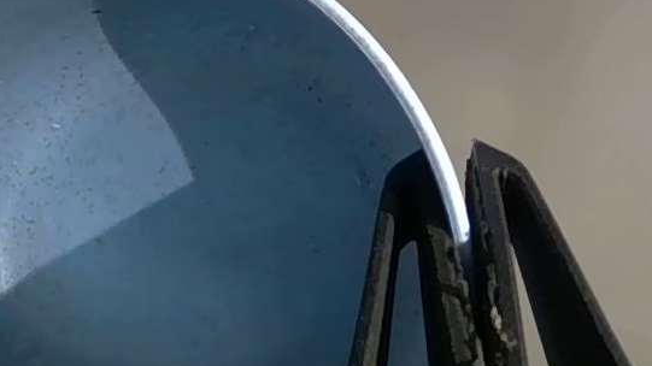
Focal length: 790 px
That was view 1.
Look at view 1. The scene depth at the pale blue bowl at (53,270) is 179 mm.
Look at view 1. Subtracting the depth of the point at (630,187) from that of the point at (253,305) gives -90 mm.
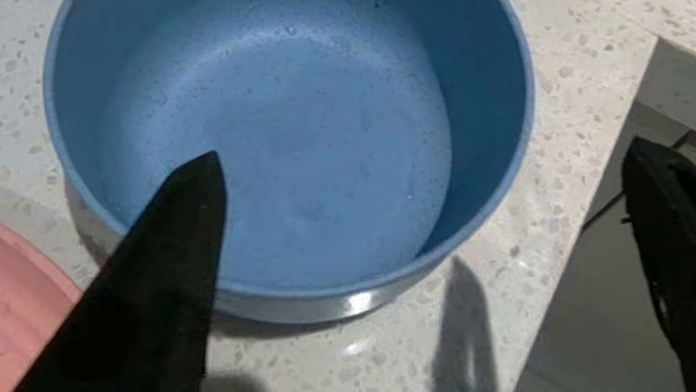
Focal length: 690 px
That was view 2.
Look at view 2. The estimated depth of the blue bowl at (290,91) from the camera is 245 mm.
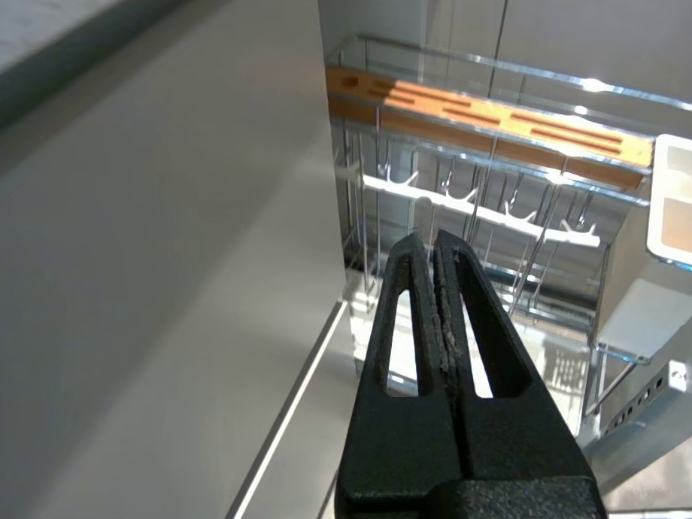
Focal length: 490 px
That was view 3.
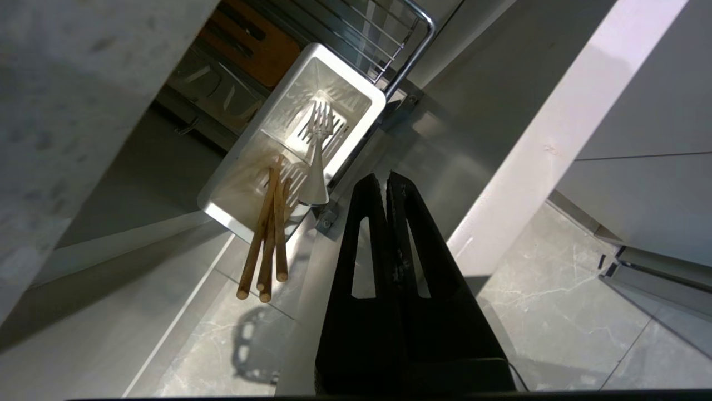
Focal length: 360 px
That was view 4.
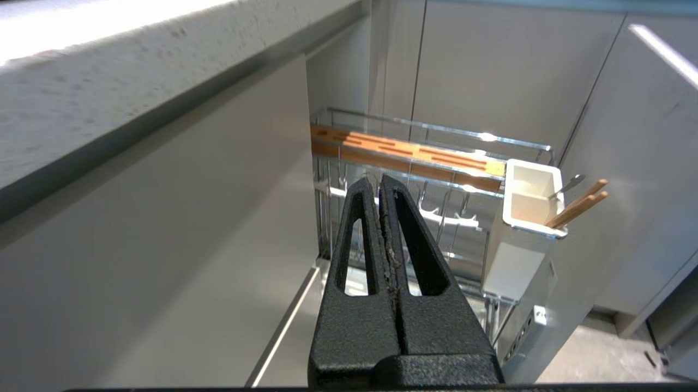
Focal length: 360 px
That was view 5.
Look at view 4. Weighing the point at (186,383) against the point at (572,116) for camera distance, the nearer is the point at (572,116).
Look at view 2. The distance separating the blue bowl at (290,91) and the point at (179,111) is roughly 39 mm.
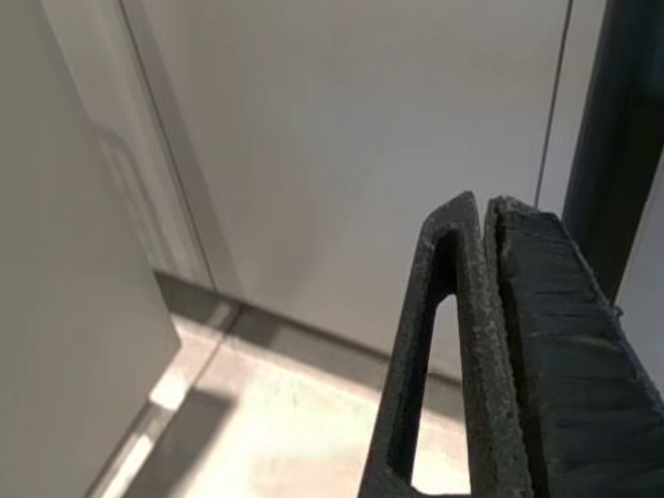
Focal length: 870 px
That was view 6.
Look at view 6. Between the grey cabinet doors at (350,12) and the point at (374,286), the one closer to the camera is the grey cabinet doors at (350,12).
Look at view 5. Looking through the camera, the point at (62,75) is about 143 mm away.
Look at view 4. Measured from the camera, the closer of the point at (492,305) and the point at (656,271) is the point at (656,271).
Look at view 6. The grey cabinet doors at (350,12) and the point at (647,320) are 256 mm apart.
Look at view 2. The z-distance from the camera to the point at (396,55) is 246 mm.
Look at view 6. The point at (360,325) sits 819 mm from the camera.
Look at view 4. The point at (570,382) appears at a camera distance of 917 mm.
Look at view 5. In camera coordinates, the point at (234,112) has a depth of 296 mm.
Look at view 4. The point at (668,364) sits 936 mm from the camera.
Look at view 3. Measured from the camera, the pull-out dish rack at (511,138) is 482 mm away.
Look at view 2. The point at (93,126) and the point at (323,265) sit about 82 mm from each other.
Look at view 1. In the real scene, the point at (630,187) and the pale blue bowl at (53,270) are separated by 187 mm, point to point.
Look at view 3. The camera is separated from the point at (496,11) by 600 mm.
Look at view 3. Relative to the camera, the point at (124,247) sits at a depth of 210 mm.
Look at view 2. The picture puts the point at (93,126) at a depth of 207 mm.
